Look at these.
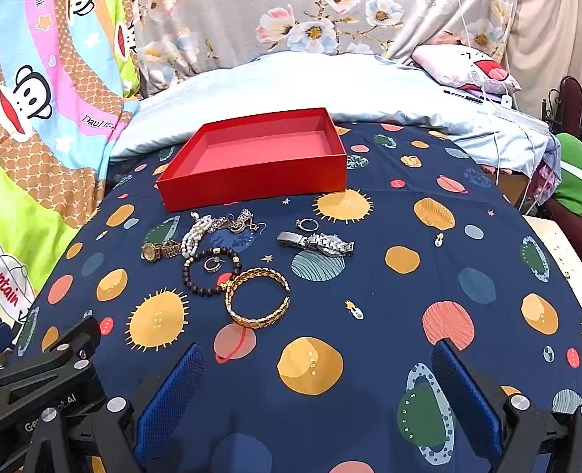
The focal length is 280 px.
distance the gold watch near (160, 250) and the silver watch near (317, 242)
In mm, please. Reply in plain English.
About 175 mm.
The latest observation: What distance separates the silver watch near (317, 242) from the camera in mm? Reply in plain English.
269 mm from the camera.
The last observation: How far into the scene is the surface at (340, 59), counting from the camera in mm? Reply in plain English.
Its depth is about 1066 mm.
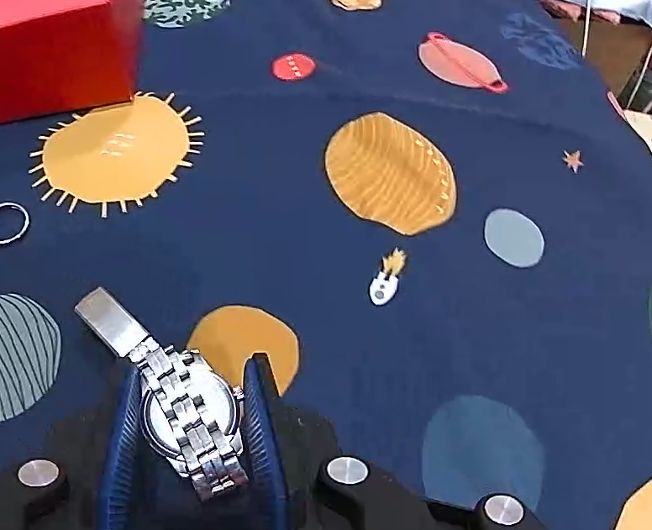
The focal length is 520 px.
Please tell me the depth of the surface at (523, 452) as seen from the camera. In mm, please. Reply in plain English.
I'd say 140 mm.
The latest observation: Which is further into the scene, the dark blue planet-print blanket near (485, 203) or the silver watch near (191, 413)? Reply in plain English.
The farther one is the dark blue planet-print blanket.
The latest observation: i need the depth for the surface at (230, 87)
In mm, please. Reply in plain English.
That's 216 mm.
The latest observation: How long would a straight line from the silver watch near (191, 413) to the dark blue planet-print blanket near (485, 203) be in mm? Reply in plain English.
~133 mm
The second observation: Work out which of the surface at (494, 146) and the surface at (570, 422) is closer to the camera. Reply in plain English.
The surface at (570, 422) sits closer.
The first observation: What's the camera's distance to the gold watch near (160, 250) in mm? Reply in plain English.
Maybe 295 mm.
